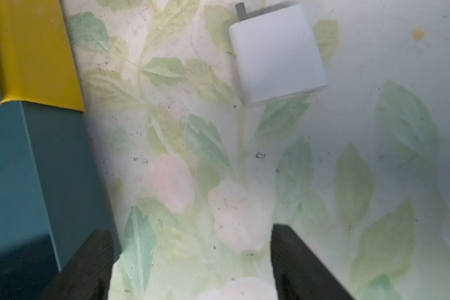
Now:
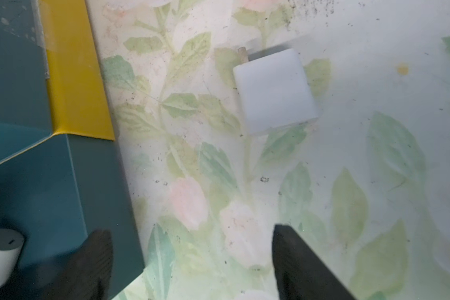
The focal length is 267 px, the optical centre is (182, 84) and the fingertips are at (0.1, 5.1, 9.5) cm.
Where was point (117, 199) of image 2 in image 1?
[88, 179]
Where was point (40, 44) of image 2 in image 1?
out of view
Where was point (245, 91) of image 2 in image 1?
[243, 54]
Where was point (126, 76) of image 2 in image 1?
[98, 37]
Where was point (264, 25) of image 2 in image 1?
out of view
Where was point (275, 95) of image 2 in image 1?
[279, 58]
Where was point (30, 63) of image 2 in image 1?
out of view
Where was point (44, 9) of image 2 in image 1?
out of view
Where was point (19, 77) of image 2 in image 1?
out of view
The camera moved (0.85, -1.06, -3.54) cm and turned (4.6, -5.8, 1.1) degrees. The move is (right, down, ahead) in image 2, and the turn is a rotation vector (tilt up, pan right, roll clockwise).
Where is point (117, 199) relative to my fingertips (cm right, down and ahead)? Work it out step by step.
Same point in image 1: (88, 179)
Lens distortion: small
With the camera's turn undone = (88, 179) rotated by (-4.6, 5.8, -1.1) degrees = (117, 202)
Disparity in y = 202 - 199 = 3 px, too small to triangulate
Depth: about 22.6 cm
Right of the camera: about -5.5 cm
Down from the camera: about 9.1 cm
From the fingertips = (right, down, depth) - fingertips = (-5.5, 9.1, 22.6) - (0.1, 5.1, 9.5) = (-5.6, 4.0, 13.1) cm
Between the fingers? no
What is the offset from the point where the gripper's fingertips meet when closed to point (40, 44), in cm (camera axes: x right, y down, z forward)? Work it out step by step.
Same point in image 1: out of view, so can't triangulate
Depth: about 21.0 cm
Right of the camera: about -11.3 cm
Down from the camera: about -3.0 cm
From the fingertips = (right, down, depth) - fingertips = (-11.3, -3.0, 21.0) - (0.1, 5.1, 9.5) = (-11.4, -8.1, 11.5) cm
Between the fingers? no
